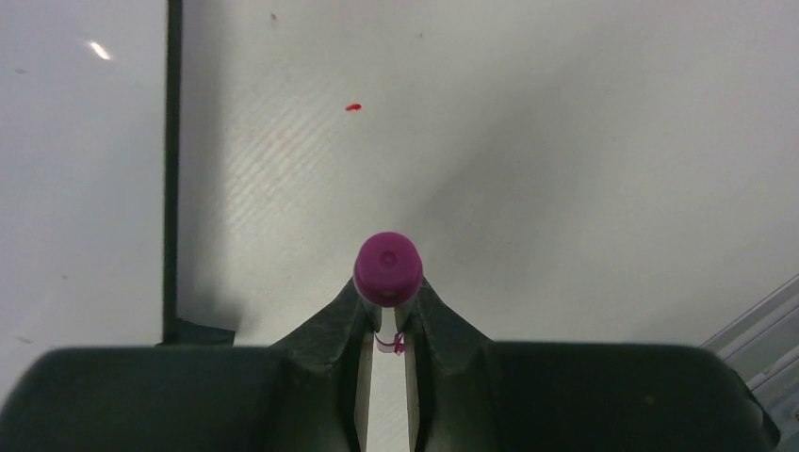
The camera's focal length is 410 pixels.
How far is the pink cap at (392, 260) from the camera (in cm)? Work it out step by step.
True size ≈ 1.7 cm
Endpoints: (377, 304), (401, 235)
Apparent size = √((401 - 377)² + (304 - 235)²) = 73 px
Distance = focal length · true size / apparent size = 410 · 1.7 / 73 = 9.5 cm
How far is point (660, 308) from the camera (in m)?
0.225
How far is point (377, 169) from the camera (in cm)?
20.2
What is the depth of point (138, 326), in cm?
17.4
